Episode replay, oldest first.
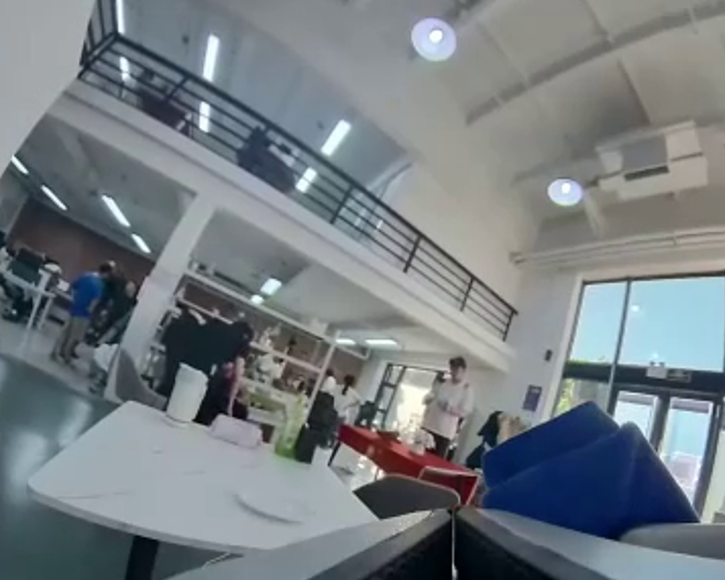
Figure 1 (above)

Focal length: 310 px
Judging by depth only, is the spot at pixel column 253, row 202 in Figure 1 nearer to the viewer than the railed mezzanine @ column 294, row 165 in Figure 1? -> Yes.
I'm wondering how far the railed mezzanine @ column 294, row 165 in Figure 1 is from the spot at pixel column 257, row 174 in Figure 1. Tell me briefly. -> Around 63 cm, point to point.
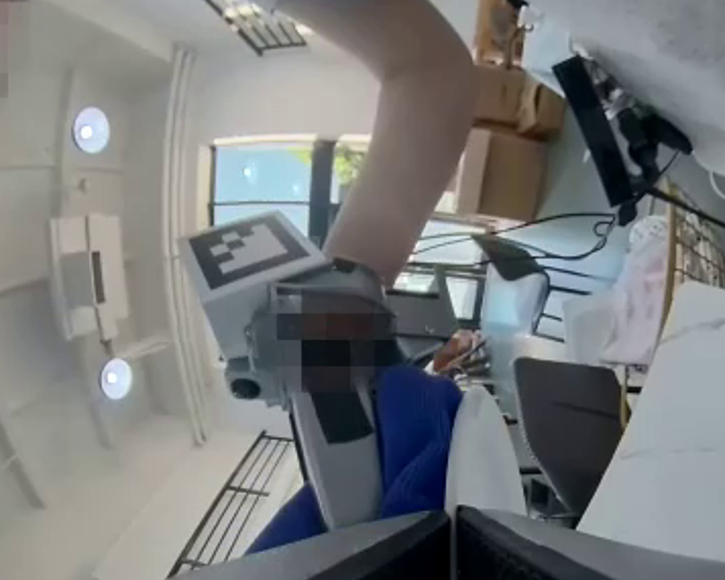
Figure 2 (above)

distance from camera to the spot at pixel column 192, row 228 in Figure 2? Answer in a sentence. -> It's 478 cm away.
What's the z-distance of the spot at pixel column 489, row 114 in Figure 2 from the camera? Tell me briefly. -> Roughly 272 cm.
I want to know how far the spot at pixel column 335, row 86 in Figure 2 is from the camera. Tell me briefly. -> Around 412 cm.
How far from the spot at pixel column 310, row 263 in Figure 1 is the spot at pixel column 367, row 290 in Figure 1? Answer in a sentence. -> It comes to 87 cm.
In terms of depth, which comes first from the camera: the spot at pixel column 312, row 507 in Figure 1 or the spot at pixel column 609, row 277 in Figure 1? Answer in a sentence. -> That's the spot at pixel column 312, row 507 in Figure 1.
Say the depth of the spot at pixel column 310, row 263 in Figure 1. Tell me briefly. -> 439 cm.
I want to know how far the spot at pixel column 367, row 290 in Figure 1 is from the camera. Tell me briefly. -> Approximately 422 cm.
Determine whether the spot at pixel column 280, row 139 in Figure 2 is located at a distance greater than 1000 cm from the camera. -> No.
